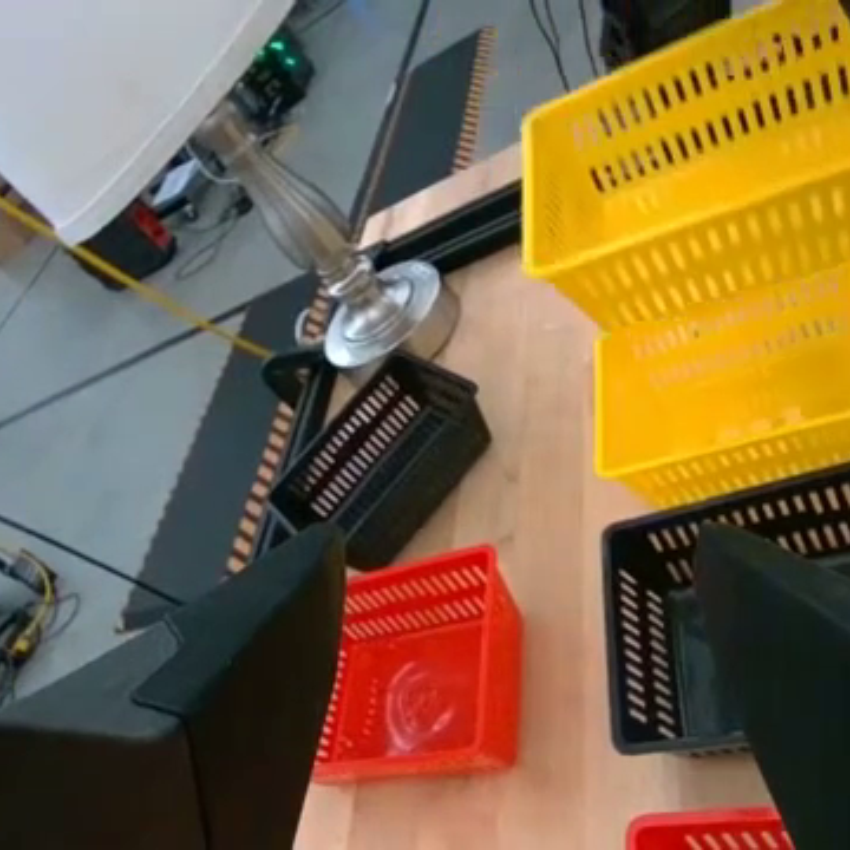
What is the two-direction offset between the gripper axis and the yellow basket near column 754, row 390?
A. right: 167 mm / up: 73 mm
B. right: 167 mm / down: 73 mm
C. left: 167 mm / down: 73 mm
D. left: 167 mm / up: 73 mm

B

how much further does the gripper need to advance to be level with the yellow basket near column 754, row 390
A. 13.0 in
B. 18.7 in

A

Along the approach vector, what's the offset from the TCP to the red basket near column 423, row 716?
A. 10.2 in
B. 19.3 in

A

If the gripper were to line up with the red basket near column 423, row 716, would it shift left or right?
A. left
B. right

A

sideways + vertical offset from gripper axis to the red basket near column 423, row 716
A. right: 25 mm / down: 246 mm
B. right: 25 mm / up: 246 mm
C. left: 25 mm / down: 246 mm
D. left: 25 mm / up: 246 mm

C

